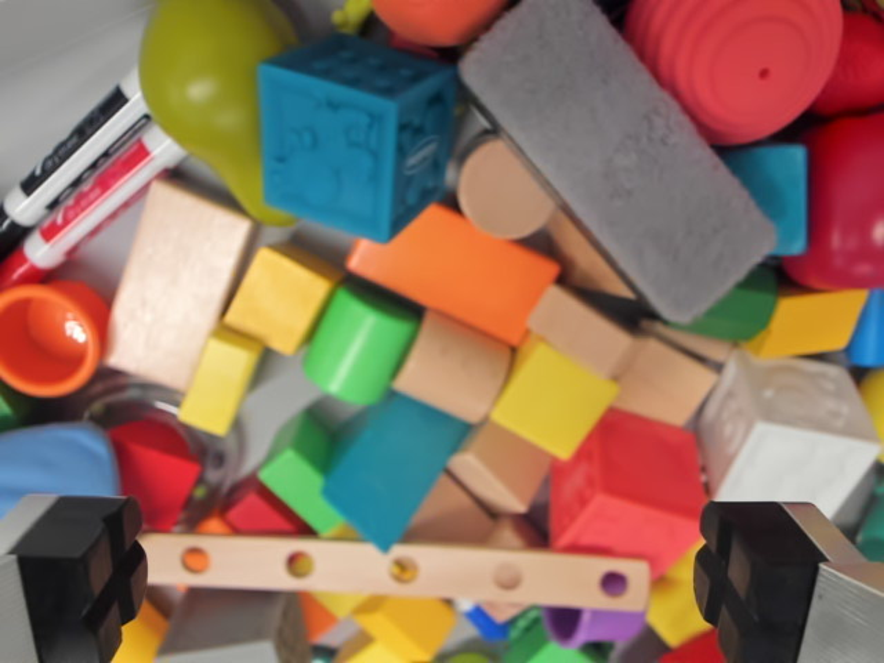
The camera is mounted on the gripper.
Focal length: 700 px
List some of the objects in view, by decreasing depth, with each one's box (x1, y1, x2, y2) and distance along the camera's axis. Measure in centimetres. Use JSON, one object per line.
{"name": "yellow wooden block", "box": [354, 597, 457, 662], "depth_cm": 36.1}
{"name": "yellow wooden block", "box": [646, 541, 711, 649], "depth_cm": 35.7}
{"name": "orange wooden block", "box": [448, 421, 551, 514], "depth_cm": 35.1}
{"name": "orange plastic cup", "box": [0, 280, 109, 398], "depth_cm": 33.7}
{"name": "wooden strip with holes", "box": [140, 533, 651, 612], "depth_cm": 33.6}
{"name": "blue textured cube", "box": [323, 395, 470, 551], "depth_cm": 33.1}
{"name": "yellow wooden block", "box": [490, 336, 619, 460], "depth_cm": 31.8}
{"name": "orange wooden block", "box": [348, 204, 559, 345], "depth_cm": 31.8}
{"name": "orange wooden block", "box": [394, 311, 512, 424], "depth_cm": 31.8}
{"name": "yellow wooden block", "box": [744, 286, 867, 358], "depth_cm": 31.1}
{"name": "red rubber cube", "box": [551, 409, 707, 577], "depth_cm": 31.0}
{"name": "yellow wooden block", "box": [224, 244, 344, 355], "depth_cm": 30.9}
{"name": "dry erase marker", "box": [0, 123, 186, 290], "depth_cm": 30.9}
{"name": "yellow wooden block", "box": [178, 326, 264, 436], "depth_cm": 30.5}
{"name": "dry erase marker", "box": [0, 69, 149, 260], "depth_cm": 30.0}
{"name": "blue textured cube", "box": [721, 144, 808, 256], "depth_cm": 27.7}
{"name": "green plastic pear", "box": [140, 0, 297, 225], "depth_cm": 25.3}
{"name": "gray felt eraser", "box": [460, 0, 775, 323], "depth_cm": 25.1}
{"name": "blue textured cube", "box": [258, 35, 457, 242], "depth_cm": 24.5}

